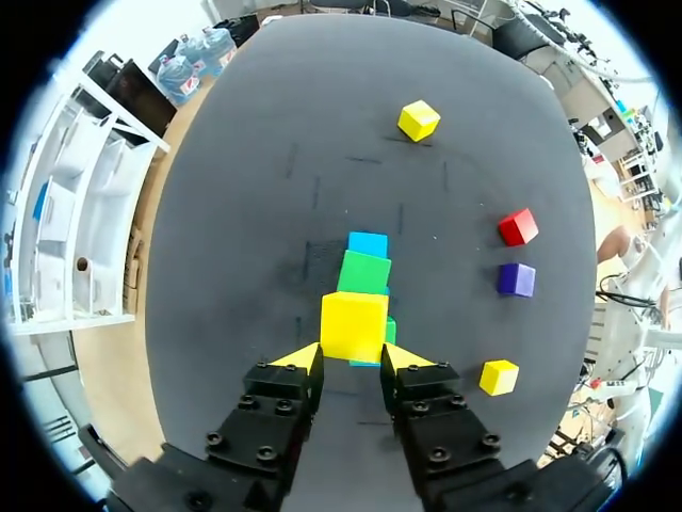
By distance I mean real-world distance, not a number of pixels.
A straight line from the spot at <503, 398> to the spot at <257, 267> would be 32.5 centimetres long.
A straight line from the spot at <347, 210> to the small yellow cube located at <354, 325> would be 12.9 centimetres long.
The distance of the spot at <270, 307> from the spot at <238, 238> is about 7.6 centimetres.
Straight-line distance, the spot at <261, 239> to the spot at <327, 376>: 14.6 centimetres.
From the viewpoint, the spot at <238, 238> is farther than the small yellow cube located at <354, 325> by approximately 9.8 centimetres.
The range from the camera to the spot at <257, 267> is 20.2 centimetres.
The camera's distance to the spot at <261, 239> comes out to 20.5 centimetres.
